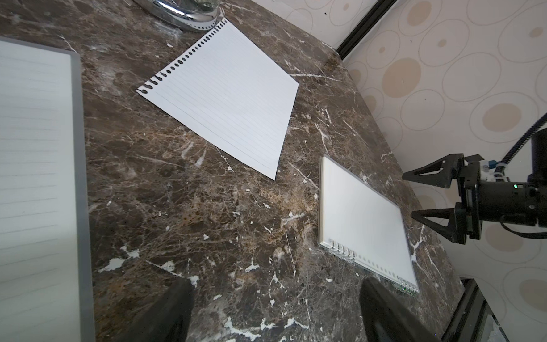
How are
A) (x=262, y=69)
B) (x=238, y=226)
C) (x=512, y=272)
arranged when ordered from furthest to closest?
(x=512, y=272) > (x=262, y=69) > (x=238, y=226)

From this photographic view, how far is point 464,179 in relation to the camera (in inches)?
12.35

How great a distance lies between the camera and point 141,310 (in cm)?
14.6

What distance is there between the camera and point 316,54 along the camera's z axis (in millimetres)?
563

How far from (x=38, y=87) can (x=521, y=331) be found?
0.859 meters

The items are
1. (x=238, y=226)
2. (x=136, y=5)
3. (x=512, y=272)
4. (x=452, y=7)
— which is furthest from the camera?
(x=452, y=7)

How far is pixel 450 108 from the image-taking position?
1.728 ft

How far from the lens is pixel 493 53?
18.35 inches

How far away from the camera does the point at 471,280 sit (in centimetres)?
48.1

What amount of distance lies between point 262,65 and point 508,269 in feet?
2.182

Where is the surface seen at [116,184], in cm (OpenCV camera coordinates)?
(-12.9, 1.0, 17.1)

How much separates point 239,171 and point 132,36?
0.195 metres

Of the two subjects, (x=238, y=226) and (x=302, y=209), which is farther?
(x=302, y=209)

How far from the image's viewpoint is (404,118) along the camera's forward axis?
1.991ft

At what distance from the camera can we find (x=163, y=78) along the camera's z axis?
0.242m

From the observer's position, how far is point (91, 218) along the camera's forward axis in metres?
0.153

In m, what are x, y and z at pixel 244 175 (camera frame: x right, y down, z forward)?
(-0.035, 0.006, 0.248)

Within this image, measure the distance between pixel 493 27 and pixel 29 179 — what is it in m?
0.800

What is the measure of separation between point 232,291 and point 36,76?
232 mm

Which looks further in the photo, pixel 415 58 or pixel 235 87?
pixel 415 58

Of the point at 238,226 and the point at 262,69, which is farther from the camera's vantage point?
the point at 262,69

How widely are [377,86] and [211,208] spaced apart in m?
0.669

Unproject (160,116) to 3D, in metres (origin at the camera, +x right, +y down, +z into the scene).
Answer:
(-0.119, -0.054, 0.221)
